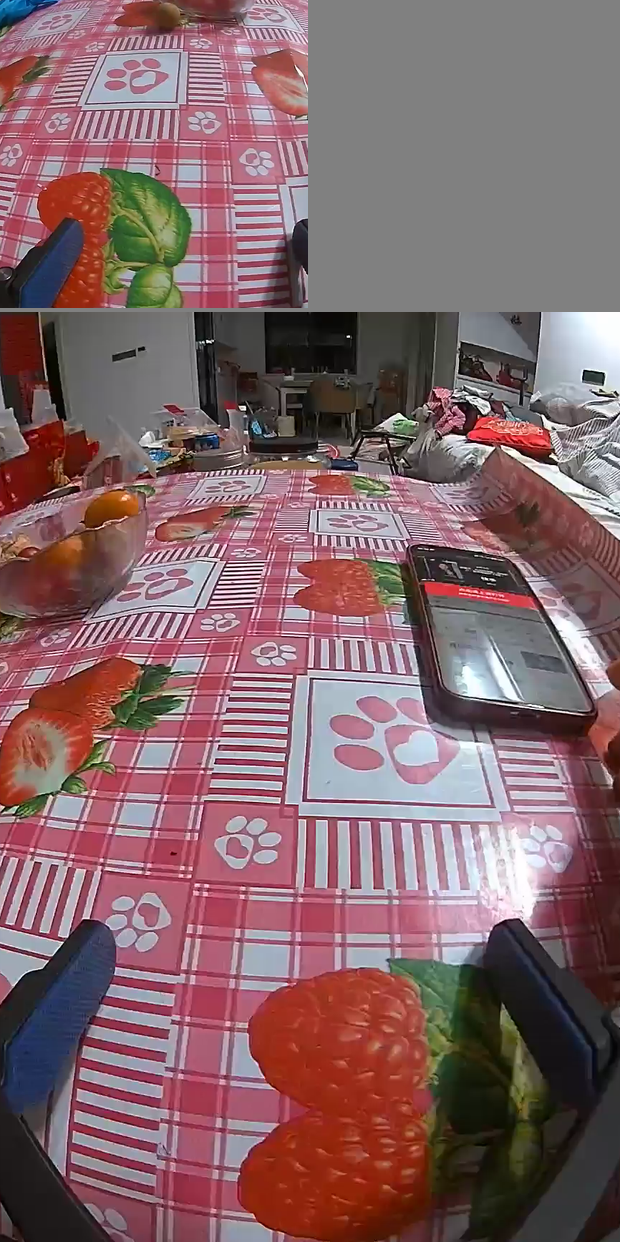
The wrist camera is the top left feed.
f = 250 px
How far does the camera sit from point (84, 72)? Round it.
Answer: Measured from the camera, point (84, 72) is 21 centimetres away.
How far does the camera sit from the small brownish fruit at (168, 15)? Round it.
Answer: Measured from the camera, the small brownish fruit at (168, 15) is 22 centimetres away.
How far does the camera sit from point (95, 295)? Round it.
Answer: Measured from the camera, point (95, 295) is 10 centimetres away.
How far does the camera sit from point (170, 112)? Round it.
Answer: Measured from the camera, point (170, 112) is 17 centimetres away.
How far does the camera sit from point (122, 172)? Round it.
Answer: Measured from the camera, point (122, 172) is 14 centimetres away.
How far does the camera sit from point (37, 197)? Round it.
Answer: Measured from the camera, point (37, 197) is 14 centimetres away.
